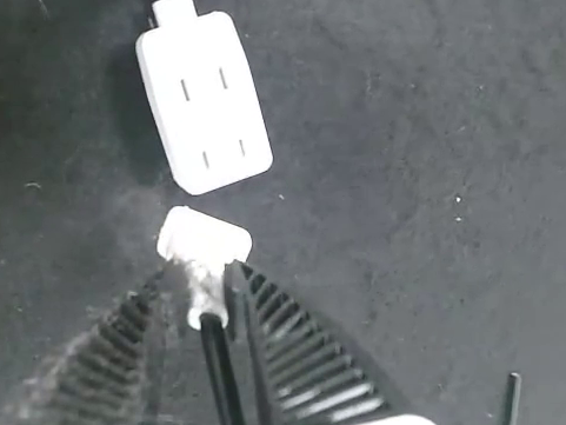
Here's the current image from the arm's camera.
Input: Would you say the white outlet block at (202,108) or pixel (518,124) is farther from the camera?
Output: pixel (518,124)
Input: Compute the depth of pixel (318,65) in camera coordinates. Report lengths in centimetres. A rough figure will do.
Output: 18
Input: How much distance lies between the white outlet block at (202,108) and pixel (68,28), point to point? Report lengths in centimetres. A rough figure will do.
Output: 4
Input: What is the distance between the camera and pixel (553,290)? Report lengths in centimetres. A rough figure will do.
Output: 26
